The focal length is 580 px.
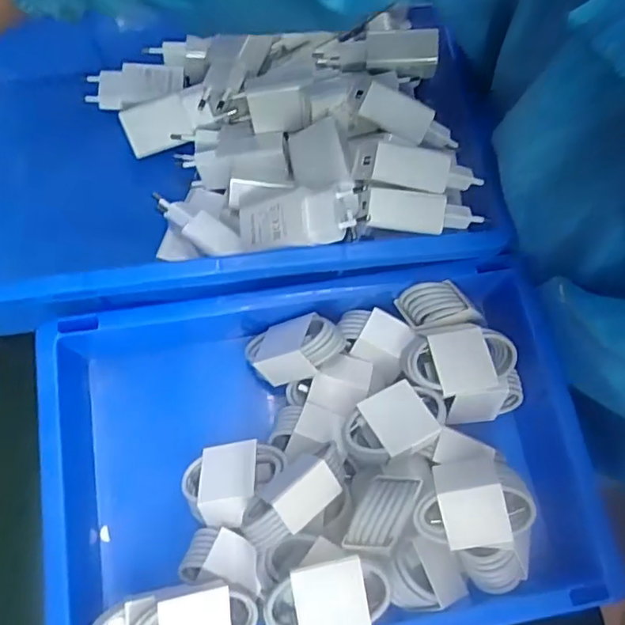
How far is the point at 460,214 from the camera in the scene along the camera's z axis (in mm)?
344

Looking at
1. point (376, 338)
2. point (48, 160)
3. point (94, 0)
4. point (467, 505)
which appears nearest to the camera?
point (94, 0)

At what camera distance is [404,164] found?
0.33m

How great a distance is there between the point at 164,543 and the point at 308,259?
0.20 meters

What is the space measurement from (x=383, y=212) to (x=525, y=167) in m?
0.08

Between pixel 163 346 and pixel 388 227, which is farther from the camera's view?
pixel 163 346

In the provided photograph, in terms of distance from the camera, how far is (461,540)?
32.6cm

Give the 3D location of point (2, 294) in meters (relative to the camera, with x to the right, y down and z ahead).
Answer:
(-0.170, -0.010, 0.317)

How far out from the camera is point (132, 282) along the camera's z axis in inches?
12.64

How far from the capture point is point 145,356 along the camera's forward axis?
388 mm

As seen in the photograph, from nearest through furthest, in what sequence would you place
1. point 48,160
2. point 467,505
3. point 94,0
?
1. point 94,0
2. point 467,505
3. point 48,160

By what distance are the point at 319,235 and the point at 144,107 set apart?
185 mm

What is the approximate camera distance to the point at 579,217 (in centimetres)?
27.9

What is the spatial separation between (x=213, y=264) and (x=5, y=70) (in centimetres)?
27.2

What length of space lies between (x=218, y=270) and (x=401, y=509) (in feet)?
0.53

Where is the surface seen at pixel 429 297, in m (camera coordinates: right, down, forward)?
(0.074, -0.009, 0.365)

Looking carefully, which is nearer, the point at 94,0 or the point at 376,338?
the point at 94,0

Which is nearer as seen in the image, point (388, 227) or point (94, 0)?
point (94, 0)

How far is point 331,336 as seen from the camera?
35.2 centimetres

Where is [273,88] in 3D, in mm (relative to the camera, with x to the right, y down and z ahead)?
(-26, -151, 389)

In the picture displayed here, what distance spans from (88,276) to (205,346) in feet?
0.33

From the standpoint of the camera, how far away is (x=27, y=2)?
280 mm

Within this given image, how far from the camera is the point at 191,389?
1.275 feet
